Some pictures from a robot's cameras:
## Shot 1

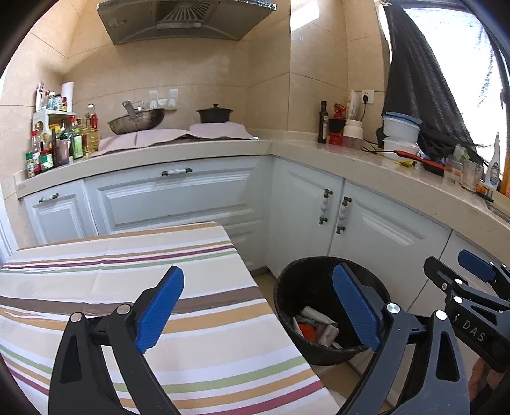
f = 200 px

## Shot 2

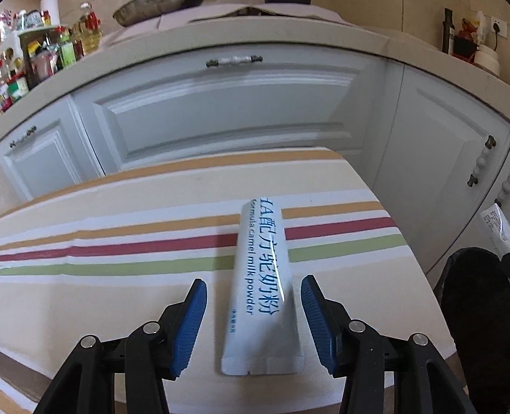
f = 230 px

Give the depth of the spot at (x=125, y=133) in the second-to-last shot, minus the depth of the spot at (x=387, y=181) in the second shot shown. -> 93mm
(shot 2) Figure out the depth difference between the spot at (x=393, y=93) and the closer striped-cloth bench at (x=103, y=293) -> 353mm
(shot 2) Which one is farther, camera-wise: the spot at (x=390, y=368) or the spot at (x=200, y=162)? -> the spot at (x=200, y=162)
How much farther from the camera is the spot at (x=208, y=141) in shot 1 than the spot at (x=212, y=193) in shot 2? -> 496mm
